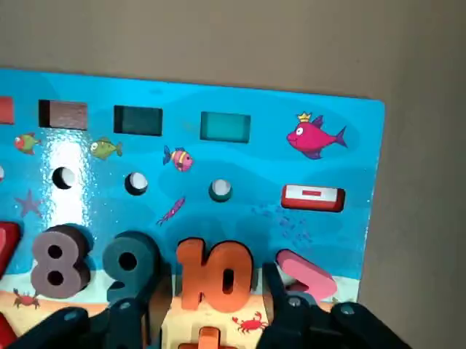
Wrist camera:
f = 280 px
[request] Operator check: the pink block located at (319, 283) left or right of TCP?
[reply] Right!
